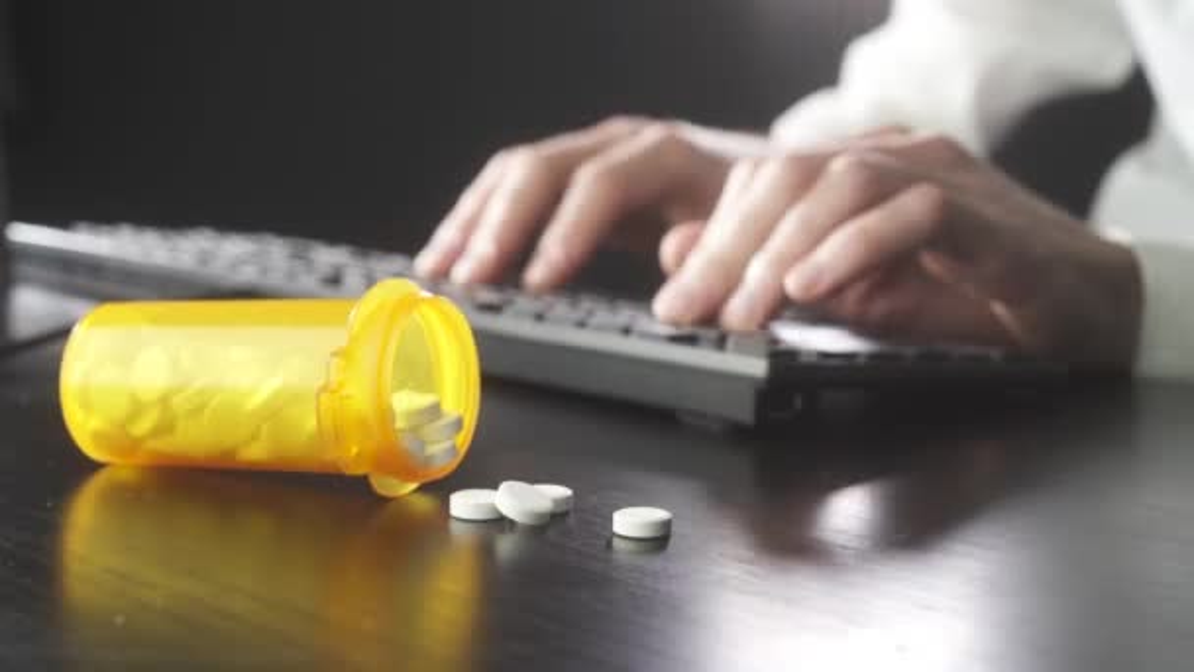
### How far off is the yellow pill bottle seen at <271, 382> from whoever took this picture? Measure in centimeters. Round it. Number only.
32

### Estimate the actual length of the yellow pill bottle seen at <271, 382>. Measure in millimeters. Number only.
68

